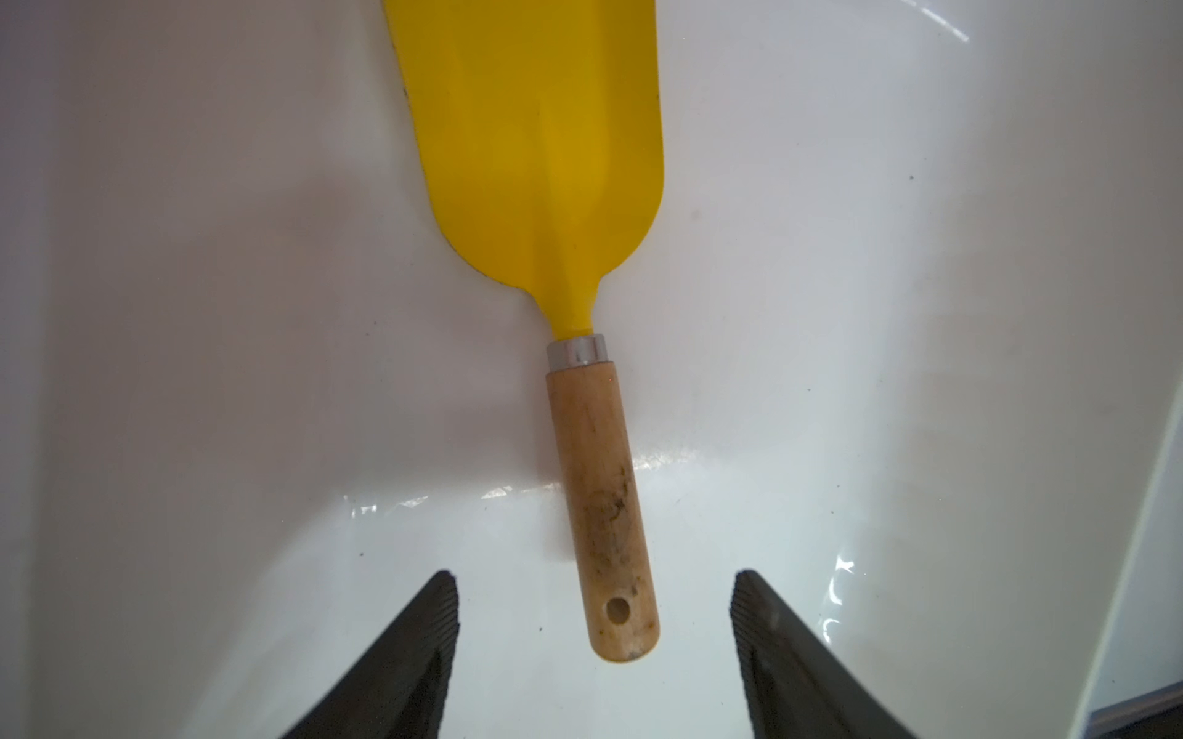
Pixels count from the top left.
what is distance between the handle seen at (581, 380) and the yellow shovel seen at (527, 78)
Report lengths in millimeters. Around 75 mm.
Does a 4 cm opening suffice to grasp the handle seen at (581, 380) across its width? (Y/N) Y
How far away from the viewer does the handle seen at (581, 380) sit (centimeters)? That's 11.9 cm.
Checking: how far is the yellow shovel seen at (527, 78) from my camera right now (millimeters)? Depth: 104 mm.
